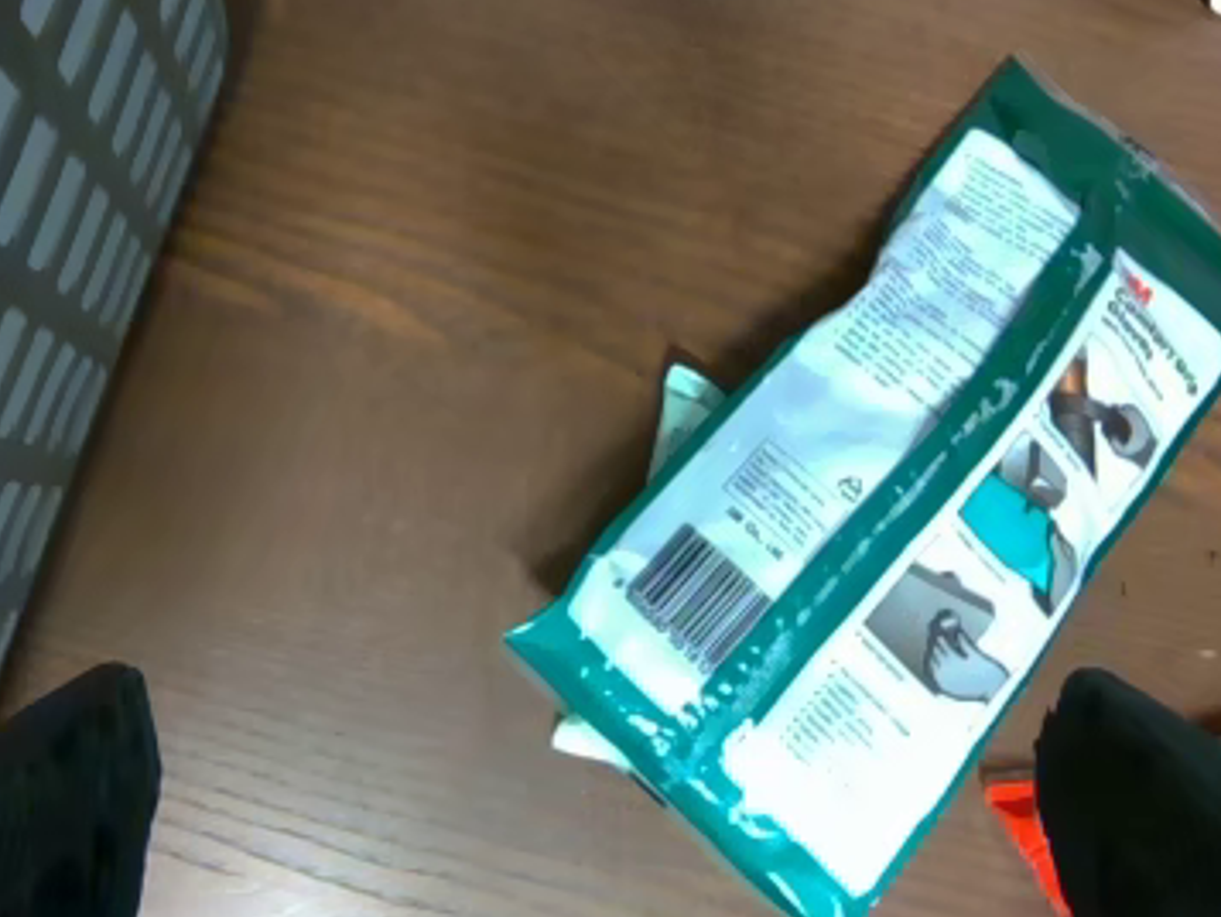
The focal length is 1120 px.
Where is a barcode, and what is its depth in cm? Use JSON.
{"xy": [692, 590], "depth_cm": 33.9}
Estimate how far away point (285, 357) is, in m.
0.384
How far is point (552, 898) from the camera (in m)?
0.359
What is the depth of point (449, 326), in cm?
39.2
